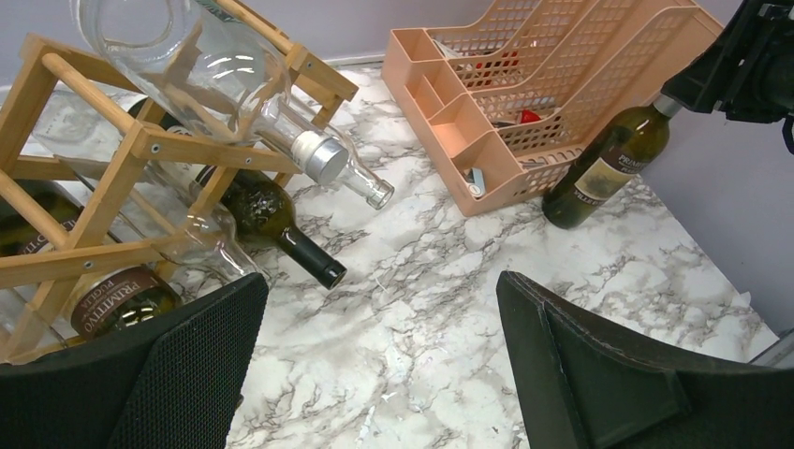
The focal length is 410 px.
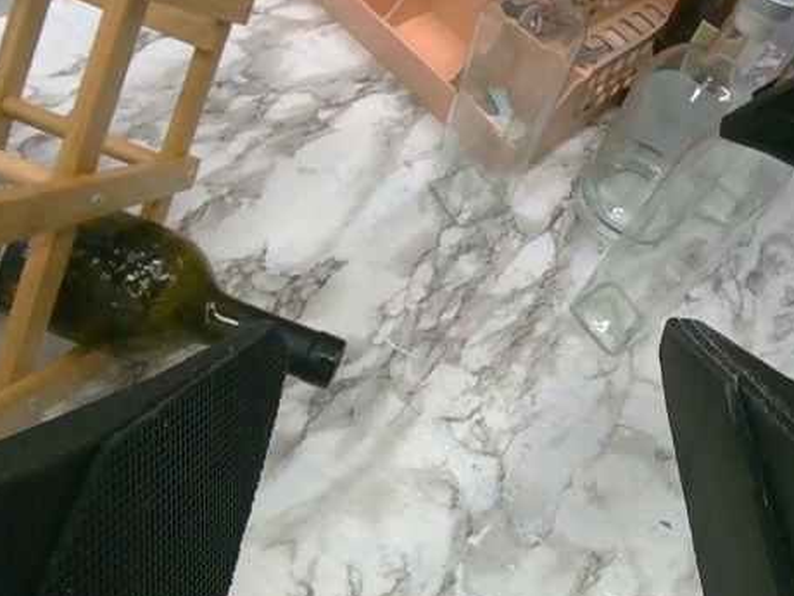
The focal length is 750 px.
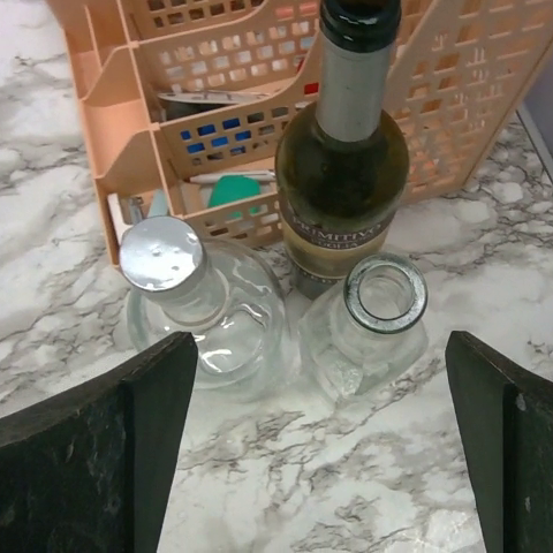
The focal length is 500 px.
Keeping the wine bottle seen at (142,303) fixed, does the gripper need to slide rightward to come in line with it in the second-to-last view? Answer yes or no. no
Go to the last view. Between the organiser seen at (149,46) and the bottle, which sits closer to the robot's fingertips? the bottle
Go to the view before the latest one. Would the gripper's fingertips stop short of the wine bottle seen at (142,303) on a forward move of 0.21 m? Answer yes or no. no
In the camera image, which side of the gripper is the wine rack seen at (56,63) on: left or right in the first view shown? left
